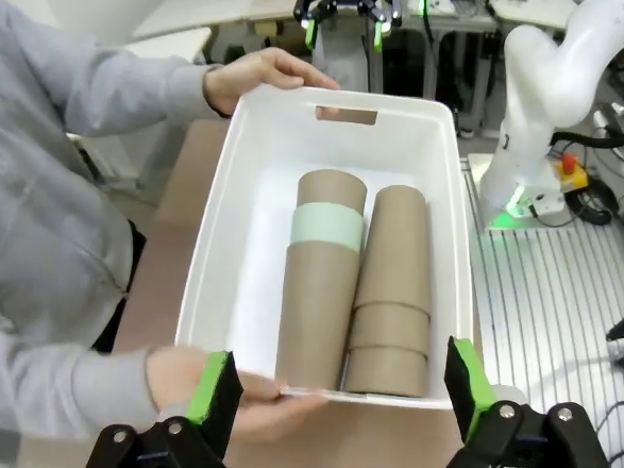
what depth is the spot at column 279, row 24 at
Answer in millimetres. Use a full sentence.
The spot at column 279, row 24 sits 2915 millimetres from the camera.
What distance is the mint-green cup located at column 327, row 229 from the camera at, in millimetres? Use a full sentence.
The estimated depth of the mint-green cup located at column 327, row 229 from the camera is 373 millimetres.
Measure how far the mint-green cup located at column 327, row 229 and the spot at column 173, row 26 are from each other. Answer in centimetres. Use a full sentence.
The distance of the mint-green cup located at column 327, row 229 from the spot at column 173, row 26 is about 177.4 centimetres.
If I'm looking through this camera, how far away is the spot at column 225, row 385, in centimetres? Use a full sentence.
The distance between the lens and the spot at column 225, row 385 is 12.1 centimetres.
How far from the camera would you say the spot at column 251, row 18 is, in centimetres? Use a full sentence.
The spot at column 251, row 18 appears at a camera distance of 157.5 centimetres.
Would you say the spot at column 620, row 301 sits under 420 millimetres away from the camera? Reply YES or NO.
NO
